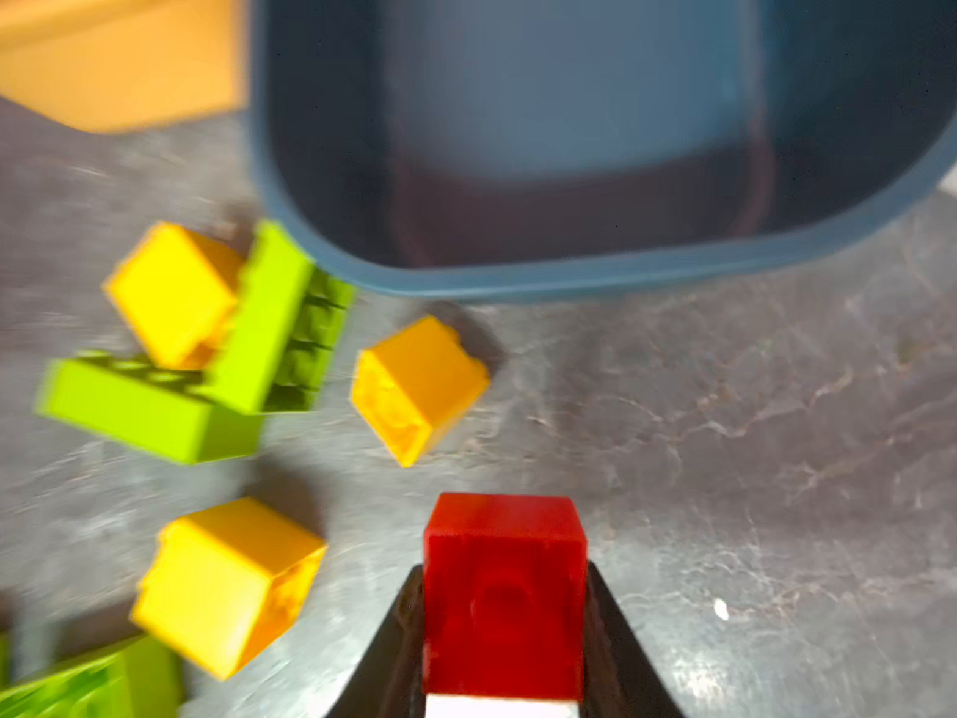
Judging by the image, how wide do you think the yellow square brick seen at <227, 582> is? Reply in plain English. About 5.2 cm, judging by the image.
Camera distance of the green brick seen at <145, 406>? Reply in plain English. Looks like 13.9 cm.
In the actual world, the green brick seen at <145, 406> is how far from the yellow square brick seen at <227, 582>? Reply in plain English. About 6.2 cm apart.
